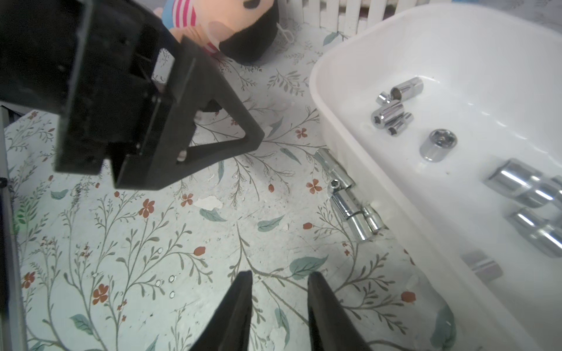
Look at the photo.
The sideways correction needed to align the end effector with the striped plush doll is 2 inches left.
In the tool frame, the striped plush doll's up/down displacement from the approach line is 5 inches up.
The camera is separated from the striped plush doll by 9 inches.
